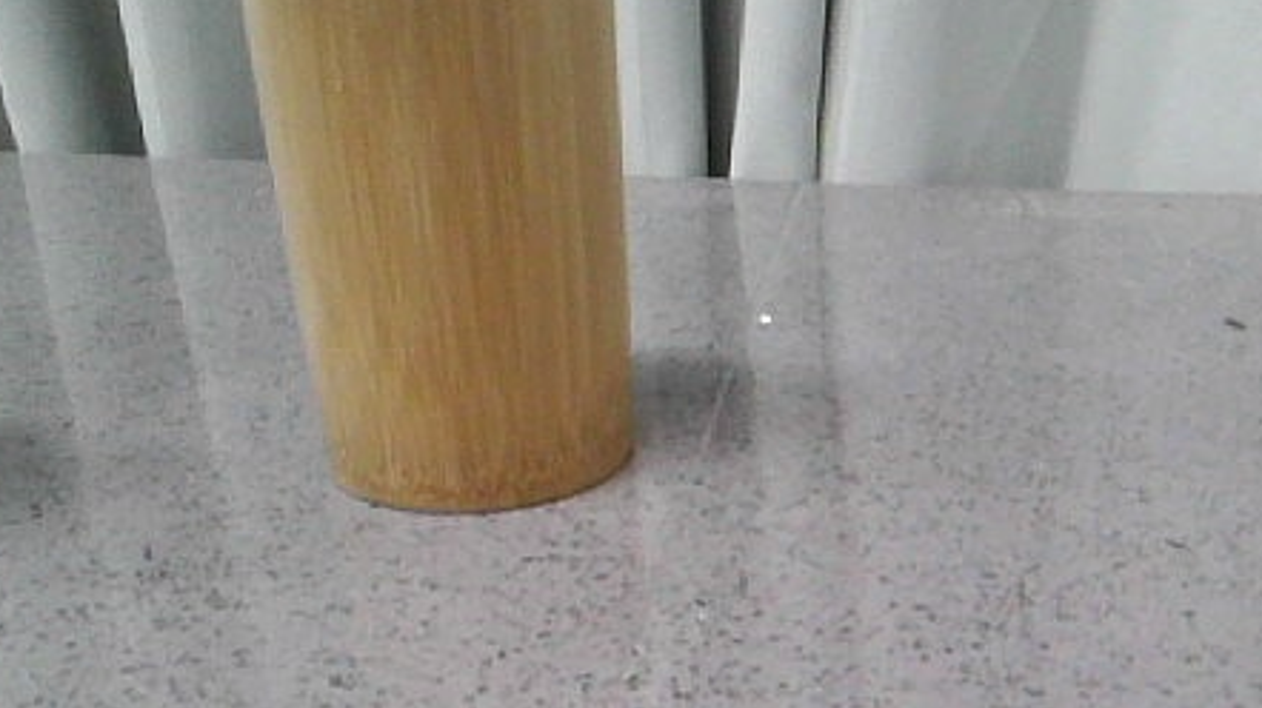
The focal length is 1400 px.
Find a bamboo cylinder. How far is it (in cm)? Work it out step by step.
Pixel: (441, 212)
Edge pixels: (282, 213), (624, 197)
Span in the image = sqrt((624 - 282)^2 + (213 - 197)^2) = 342 px
Real span: about 7.9 cm
Distance from the camera = focal length * real span / span in the image = 1400 * 7.9 / 342 = 32.3 cm
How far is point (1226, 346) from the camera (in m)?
0.470
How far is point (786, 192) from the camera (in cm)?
64.4
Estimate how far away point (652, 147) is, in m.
0.661
